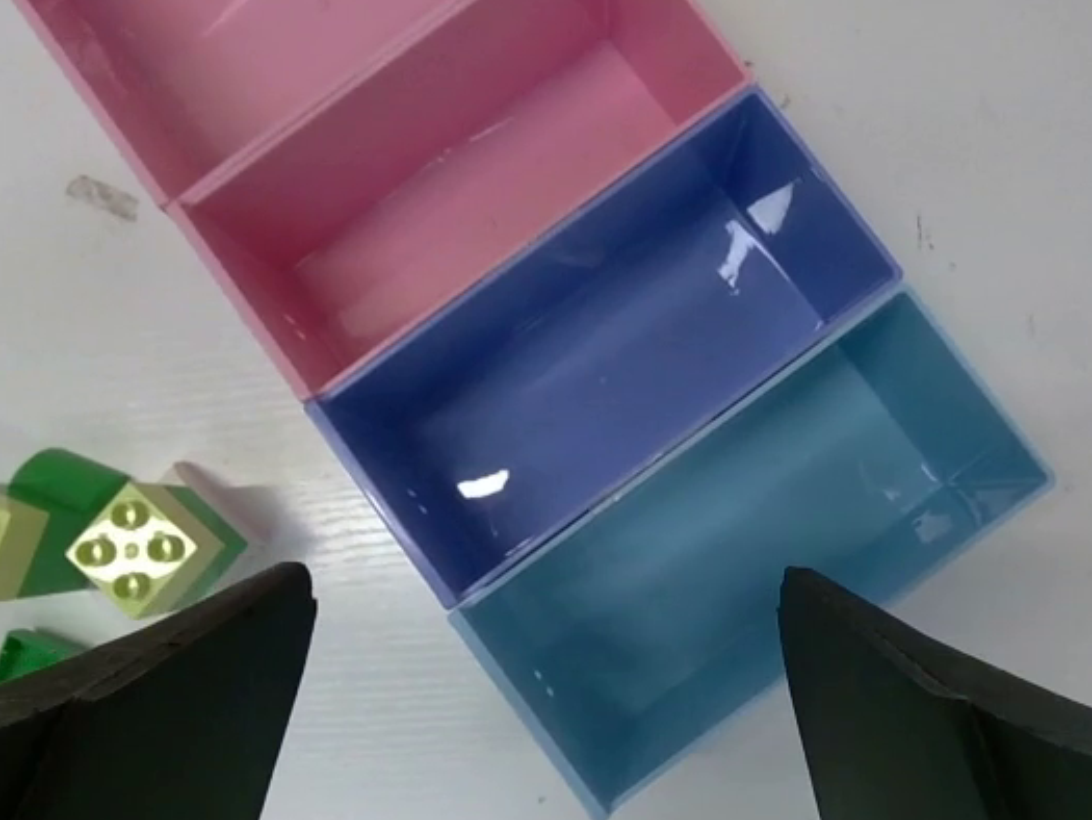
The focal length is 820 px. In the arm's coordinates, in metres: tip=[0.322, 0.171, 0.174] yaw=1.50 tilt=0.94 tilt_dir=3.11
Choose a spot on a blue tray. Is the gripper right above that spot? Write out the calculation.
Blue tray: pixel (868, 465)
Spot straight below the gripper: (586, 562)
Gap right in the image ≈ 0.105 m
Gap up in the image ≈ 0.035 m
Image right, in the arm's axes = (cos(yaw), sin(yaw)) = (cos(1.50), sin(1.50)) = (0.071, 0.997)
Image up, in the arm's axes = (-sin(yaw), cos(yaw)) = (-0.997, 0.071)
Move = gap right × image right + gap up × image up = 0.105 × (0.071, 0.997) + 0.035 × (-0.997, 0.071) = (-0.027, 0.107) m
Goal = tip + move = (0.322, 0.171) + (-0.027, 0.107) = (0.295, 0.278) m
Distance to move = √((-0.027)² + 0.107²) = 0.110 m
Lined up (within 0.02 m)? 0.110 ≥ 0.02, so no
